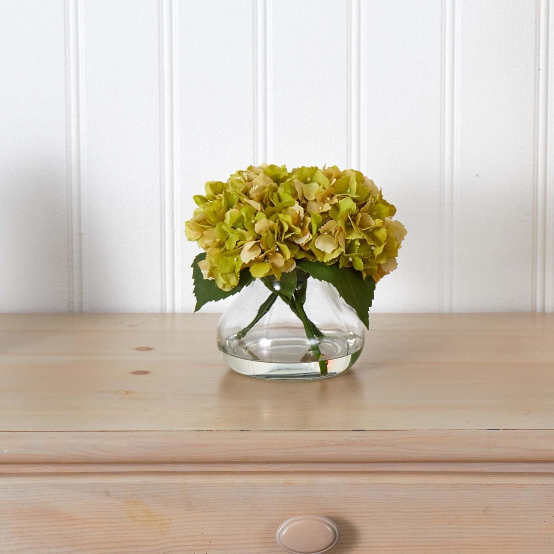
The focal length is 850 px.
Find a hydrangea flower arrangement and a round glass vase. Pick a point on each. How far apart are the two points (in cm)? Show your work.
Hydrangea flower arrangement: at (293, 234), depth ≈ 80.6 cm
Round glass vase: at (290, 332), depth ≈ 86.4 cm
Difference across the image ≈ 9.7 cm
Depth difference = 86.4 - 80.6 = 5.8 cm
Distance = sqrt(difference across the image^2 + depth difference^2) = sqrt(9.7^2 + 5.8^2) = 11.3 cm
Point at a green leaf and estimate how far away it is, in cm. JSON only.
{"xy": [345, 284], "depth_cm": 81.9}
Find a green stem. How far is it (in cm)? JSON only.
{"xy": [310, 333], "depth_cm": 85.4}
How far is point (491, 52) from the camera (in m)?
1.135
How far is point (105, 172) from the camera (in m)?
1.152
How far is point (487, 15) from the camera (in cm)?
113.1
